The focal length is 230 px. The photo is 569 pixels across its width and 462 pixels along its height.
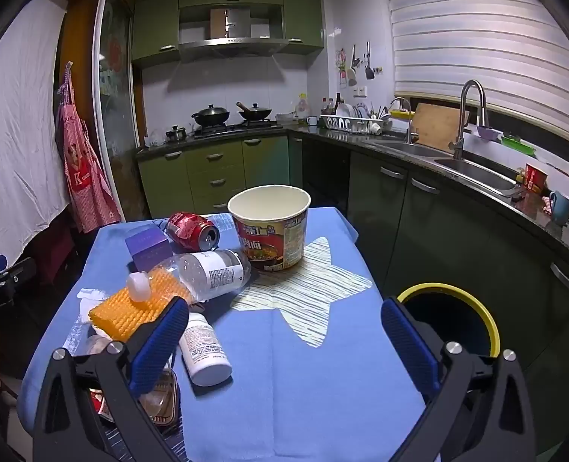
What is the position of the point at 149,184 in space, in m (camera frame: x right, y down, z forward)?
(-1.087, -0.374, 1.600)

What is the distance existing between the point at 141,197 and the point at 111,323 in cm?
178.1

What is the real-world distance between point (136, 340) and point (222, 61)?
2.451 m

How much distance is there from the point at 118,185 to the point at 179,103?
45.76 inches

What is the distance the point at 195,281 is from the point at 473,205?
0.763 m

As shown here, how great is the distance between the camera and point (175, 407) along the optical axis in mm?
162

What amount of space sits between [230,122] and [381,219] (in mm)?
1785

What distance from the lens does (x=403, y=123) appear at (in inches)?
51.04

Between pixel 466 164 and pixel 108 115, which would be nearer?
pixel 466 164

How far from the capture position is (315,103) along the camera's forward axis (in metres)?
2.080

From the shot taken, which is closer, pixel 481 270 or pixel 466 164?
pixel 481 270

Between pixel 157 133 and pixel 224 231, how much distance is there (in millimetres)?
1774

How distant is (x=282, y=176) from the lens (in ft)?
6.517

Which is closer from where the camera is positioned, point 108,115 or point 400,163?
point 400,163

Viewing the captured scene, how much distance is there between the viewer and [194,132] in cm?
194.1

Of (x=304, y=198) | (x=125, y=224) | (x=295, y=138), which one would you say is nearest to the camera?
(x=304, y=198)

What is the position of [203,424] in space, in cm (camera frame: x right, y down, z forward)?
(-8.2, 19.6, 16.2)

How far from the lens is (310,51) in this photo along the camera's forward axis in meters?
1.821

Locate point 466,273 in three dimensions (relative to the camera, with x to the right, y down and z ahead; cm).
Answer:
(62.3, 14.1, 59.5)

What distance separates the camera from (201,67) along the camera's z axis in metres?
1.706

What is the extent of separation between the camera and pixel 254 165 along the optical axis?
184.9cm

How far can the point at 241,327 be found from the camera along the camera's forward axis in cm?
28.0

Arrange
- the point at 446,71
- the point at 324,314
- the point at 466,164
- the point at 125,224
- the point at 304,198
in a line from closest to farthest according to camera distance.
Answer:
the point at 324,314 < the point at 304,198 < the point at 125,224 < the point at 466,164 < the point at 446,71
